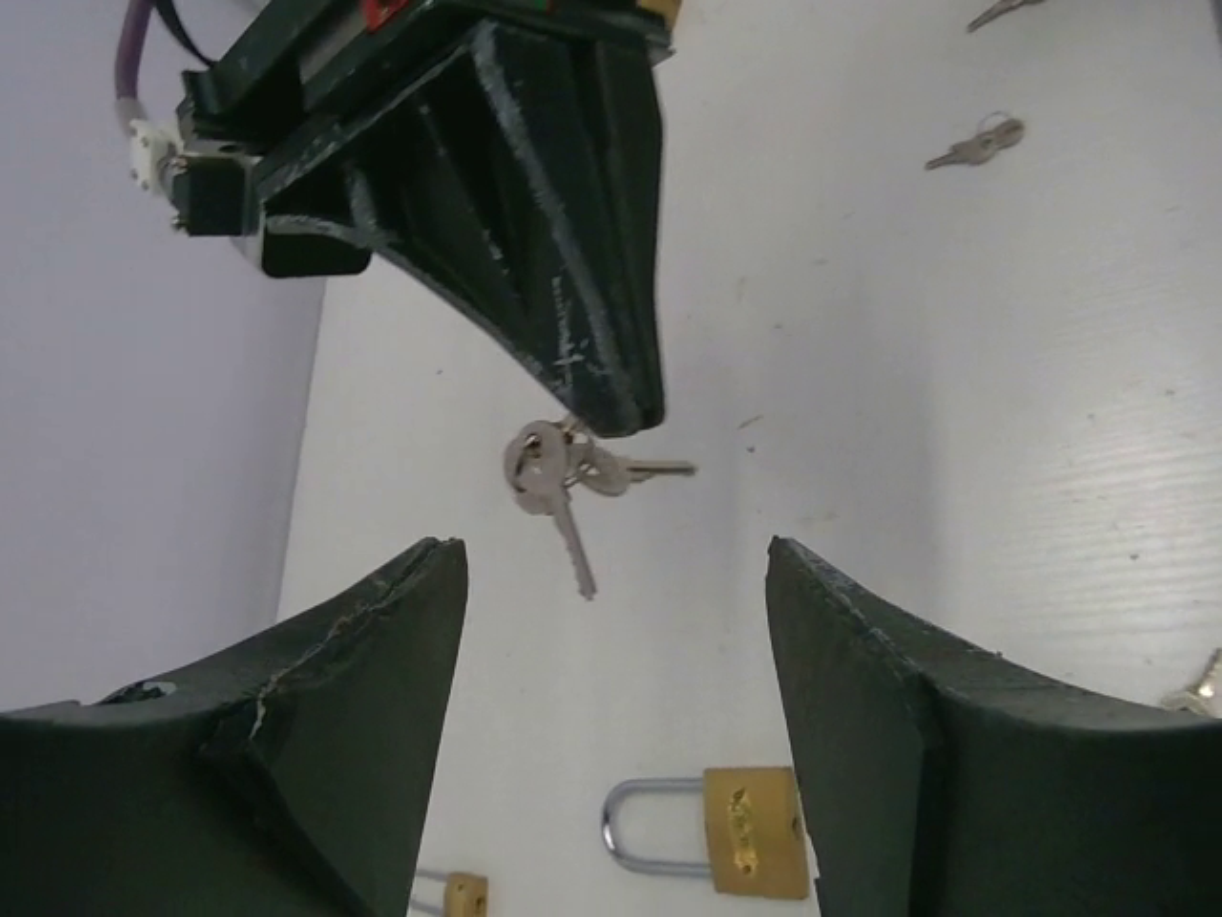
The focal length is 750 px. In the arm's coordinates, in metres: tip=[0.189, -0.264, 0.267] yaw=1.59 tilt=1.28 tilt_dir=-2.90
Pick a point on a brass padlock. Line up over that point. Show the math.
Brass padlock: pixel (753, 812)
Where the gripper would land: (943, 648)
Offset right in the picture: about -0.092 m
Offset up in the picture: about -0.073 m
Picture right, in the arm's axes = (cos(yaw), sin(yaw)) = (cos(1.59), sin(1.59)) = (-0.019, 1.000)
Picture up, in the arm's axes = (-sin(yaw), cos(yaw)) = (-1.000, -0.019)
Move = offset right * picture right + offset up * picture up = -0.092 * (-0.019, 1.000) + (-0.073) * (-1.000, -0.019) = (0.075, -0.091) m
Goal = tip + move = (0.189, -0.264) + (0.075, -0.091) = (0.264, -0.355) m
Length of the move = sqrt(0.075^2 + (-0.091)^2) = 0.118 m
Lined up before moving (within 0.02 m)? 0.118 >= 0.02, so no
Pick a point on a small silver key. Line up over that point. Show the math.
Small silver key: pixel (978, 151)
Where the gripper would land: (943, 648)
Offset right in the picture: about 0.050 m
Offset up in the picture: about 0.245 m
Picture right, in the arm's axes = (cos(yaw), sin(yaw)) = (cos(1.59), sin(1.59)) = (-0.019, 1.000)
Picture up, in the arm's axes = (-sin(yaw), cos(yaw)) = (-1.000, -0.019)
Move = offset right * picture right + offset up * picture up = 0.050 * (-0.019, 1.000) + 0.245 * (-1.000, -0.019) = (-0.246, 0.045) m
Goal = tip + move = (0.189, -0.264) + (-0.246, 0.045) = (-0.057, -0.219) m
Length of the move = sqrt((-0.246)^2 + 0.045^2) = 0.250 m
Lined up before moving (within 0.02 m)? 0.250 >= 0.02, so no
